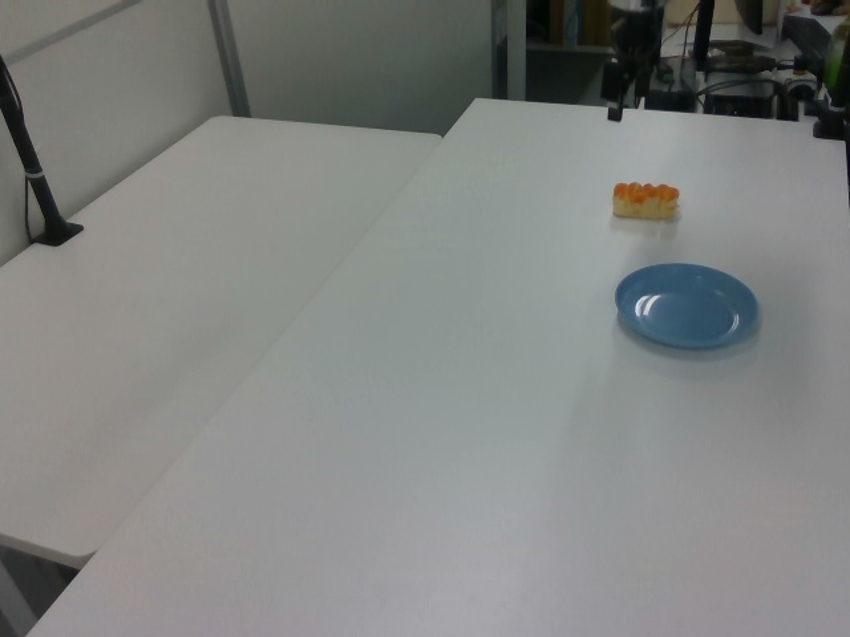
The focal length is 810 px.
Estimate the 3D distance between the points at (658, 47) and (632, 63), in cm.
8.7
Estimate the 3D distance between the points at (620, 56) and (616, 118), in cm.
9.3
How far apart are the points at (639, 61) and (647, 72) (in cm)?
8.2
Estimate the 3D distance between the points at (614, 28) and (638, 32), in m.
0.04
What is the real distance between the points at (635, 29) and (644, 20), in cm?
1.7
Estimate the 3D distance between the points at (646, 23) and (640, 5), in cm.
3.0
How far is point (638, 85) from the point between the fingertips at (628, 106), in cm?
4.6
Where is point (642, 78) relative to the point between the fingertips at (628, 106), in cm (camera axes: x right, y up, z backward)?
2.2, 4.5, -0.6
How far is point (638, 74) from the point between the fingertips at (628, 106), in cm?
5.5
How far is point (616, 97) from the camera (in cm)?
118.6
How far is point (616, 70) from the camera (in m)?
1.17
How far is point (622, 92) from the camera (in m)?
1.20
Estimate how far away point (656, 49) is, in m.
1.25
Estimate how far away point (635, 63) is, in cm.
119.1
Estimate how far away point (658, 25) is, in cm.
115.3
